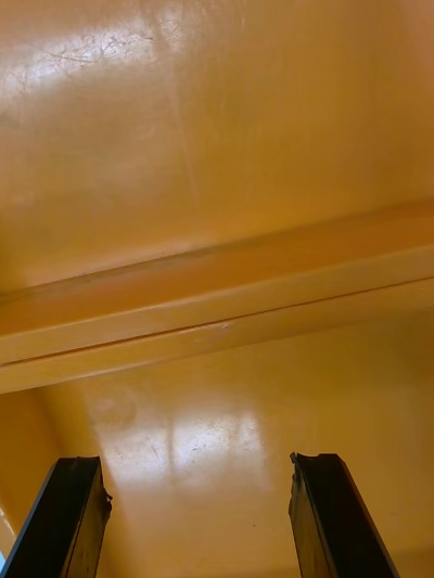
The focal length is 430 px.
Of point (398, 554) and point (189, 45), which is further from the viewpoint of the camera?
point (398, 554)

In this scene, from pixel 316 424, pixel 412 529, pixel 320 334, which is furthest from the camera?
pixel 412 529

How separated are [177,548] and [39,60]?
357 millimetres

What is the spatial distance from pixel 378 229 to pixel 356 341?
3.26 inches

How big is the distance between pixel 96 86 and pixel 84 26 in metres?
0.030

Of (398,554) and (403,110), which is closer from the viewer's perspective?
(403,110)

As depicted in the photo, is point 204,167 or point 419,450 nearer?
point 204,167

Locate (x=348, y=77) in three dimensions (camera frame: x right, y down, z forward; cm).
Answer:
(7.1, -11.3, 22.4)

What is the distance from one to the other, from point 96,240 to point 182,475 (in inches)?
7.21

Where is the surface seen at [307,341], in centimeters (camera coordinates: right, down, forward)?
(5.8, 3.3, 27.7)

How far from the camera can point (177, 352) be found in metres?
0.210

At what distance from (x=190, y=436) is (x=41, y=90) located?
24.1 centimetres

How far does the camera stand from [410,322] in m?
0.271

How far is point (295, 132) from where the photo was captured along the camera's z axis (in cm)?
23.4

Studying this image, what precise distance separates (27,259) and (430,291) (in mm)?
227

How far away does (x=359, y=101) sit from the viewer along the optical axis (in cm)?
22.8

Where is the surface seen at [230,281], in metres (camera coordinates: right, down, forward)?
(0.006, -0.004, 0.206)

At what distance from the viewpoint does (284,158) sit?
239mm

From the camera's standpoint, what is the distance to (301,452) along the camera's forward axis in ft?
1.006

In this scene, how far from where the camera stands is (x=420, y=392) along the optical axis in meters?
0.288

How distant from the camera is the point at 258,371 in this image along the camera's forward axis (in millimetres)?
285

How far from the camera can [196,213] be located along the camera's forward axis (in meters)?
0.251

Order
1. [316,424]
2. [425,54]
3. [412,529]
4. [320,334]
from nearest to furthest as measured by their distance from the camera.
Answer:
[425,54]
[320,334]
[316,424]
[412,529]
